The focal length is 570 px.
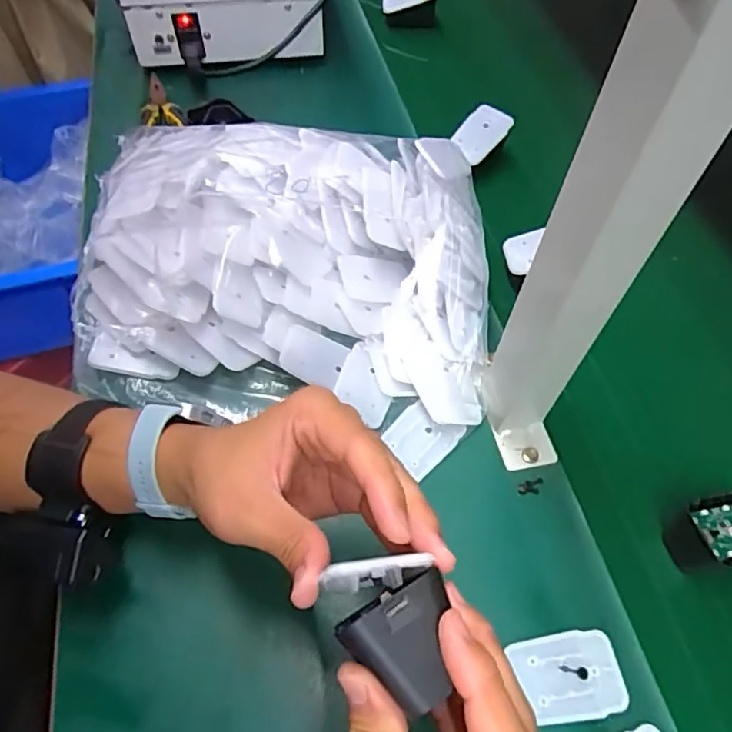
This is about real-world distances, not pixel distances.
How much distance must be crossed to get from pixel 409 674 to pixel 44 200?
30.67 inches

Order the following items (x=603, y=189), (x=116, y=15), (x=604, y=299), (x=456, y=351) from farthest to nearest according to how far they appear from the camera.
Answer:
(x=116, y=15) → (x=456, y=351) → (x=604, y=299) → (x=603, y=189)

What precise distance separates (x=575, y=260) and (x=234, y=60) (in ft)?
1.782

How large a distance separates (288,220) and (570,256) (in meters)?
0.246

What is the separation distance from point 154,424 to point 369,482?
0.498 feet

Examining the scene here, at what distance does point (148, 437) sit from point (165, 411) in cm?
1.7

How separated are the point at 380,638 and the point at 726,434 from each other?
35.9cm

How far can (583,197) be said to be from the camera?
0.850 feet

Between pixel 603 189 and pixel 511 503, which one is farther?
pixel 511 503

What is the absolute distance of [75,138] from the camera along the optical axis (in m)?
0.778

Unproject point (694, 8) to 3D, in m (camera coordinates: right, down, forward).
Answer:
(0.104, -0.114, 0.180)

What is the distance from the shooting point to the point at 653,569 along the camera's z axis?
384 millimetres

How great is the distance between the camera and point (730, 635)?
362 mm

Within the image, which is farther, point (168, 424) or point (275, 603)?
point (275, 603)

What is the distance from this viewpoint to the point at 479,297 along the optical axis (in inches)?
18.63

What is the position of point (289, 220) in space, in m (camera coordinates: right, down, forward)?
(-0.062, -0.118, 0.459)

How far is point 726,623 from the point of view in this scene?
36.7 cm

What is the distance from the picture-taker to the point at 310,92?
0.682 metres

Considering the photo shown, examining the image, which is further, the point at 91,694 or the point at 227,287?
the point at 227,287

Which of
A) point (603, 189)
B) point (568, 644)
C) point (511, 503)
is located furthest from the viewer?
point (511, 503)

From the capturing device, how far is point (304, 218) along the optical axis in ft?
1.523

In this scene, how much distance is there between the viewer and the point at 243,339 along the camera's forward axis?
440mm

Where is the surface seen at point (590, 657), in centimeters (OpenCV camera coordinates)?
(13.5, 17.5, 34.1)
